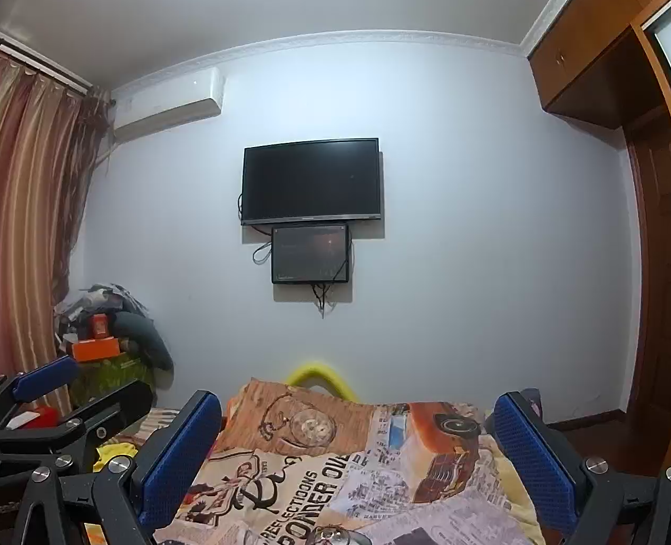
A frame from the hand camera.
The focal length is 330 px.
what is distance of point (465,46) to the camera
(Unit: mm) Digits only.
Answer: 1644
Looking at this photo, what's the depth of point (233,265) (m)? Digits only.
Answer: 1.746
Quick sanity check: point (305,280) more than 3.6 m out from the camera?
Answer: nope
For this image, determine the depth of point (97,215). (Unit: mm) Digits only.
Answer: 1881
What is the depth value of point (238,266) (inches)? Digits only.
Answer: 68.6
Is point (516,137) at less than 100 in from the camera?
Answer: yep
